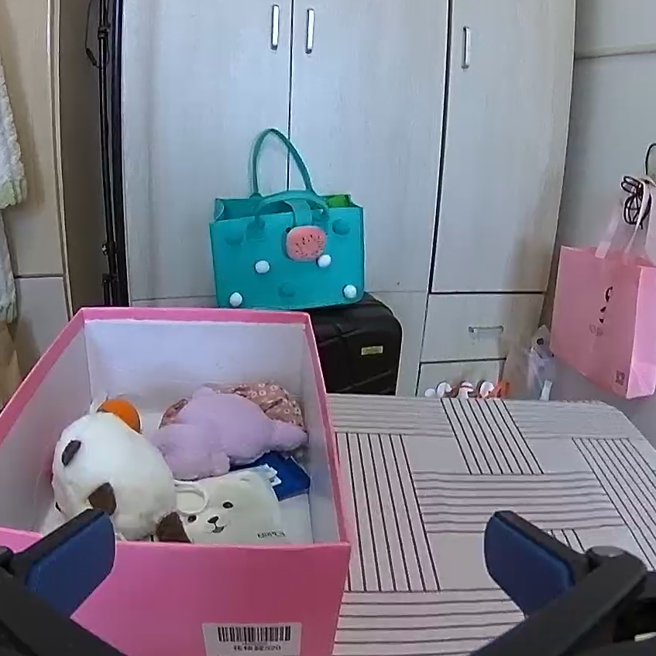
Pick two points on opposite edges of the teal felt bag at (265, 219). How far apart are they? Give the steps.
Physical size ≈ 28.9 cm
Opposite edges: (210, 221), (364, 218)
Size in pixels = √((364 - 210)² + (221 - 218)²) = 154 px
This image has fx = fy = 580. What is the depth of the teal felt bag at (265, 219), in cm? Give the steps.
Depth = focal length · physical size / size in pixels = 580 · 28.9 / 154 = 108.8 cm
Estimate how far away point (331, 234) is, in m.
1.07
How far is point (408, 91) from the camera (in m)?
1.12
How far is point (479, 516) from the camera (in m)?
0.43
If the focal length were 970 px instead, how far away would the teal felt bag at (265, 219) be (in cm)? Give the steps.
Depth = focal length · physical size / size in pixels = 970 · 28.9 / 154 = 182.0 cm
